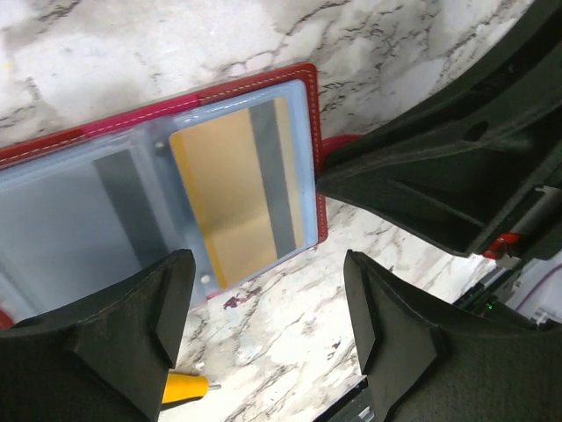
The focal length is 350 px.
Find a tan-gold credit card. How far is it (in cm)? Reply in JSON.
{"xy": [234, 157], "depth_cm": 15.0}
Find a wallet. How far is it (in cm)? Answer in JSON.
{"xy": [207, 171], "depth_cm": 14.5}
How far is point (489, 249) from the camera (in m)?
0.156
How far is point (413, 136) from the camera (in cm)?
14.9
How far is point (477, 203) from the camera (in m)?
0.151
